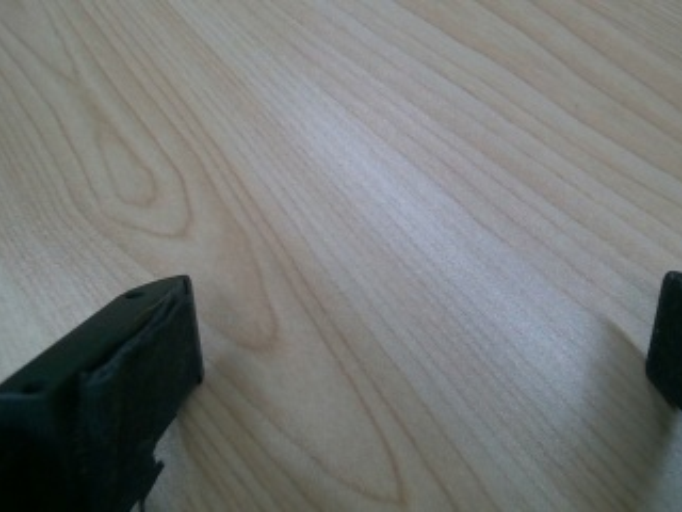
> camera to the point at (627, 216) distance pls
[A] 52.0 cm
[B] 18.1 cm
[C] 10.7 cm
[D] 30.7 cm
[C] 10.7 cm
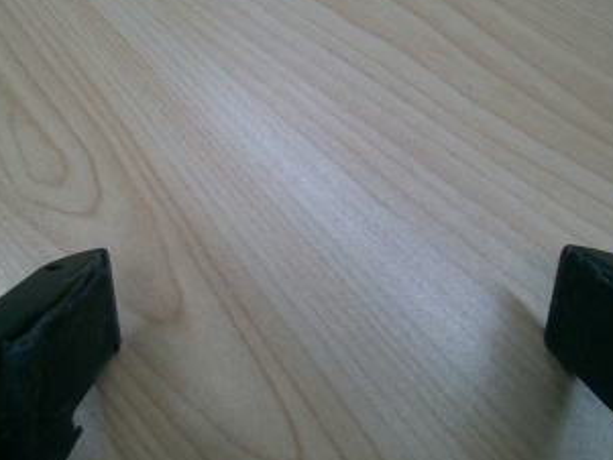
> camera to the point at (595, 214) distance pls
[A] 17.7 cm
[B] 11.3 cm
[B] 11.3 cm
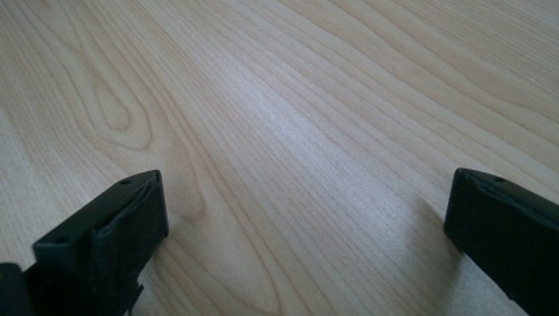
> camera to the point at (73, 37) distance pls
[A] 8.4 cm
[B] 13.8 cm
[B] 13.8 cm
